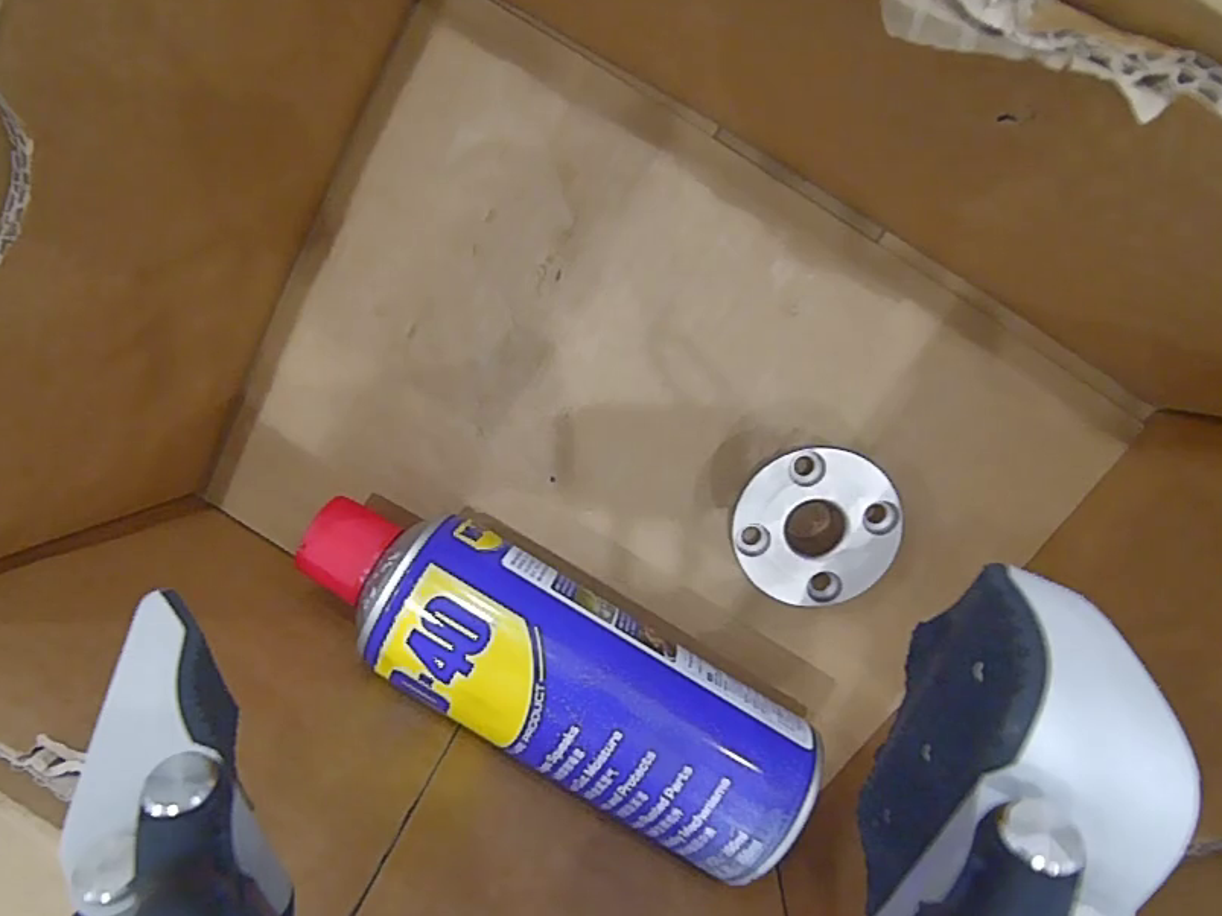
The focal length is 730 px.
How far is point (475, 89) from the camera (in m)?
0.24
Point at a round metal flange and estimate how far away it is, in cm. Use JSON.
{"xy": [816, 528], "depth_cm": 24.7}
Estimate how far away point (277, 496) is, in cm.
29.8
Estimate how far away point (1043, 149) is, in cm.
13.2
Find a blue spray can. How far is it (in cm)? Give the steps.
Position in the image: (565, 714)
Endpoints: (310, 528), (803, 824)
Span in the image = √((803 - 310)² + (824 - 528)²) = 575 px
Real span ≈ 19.3 cm
Distance = focal length · real span / span in the image = 730 · 19.3 / 575 = 24.5 cm
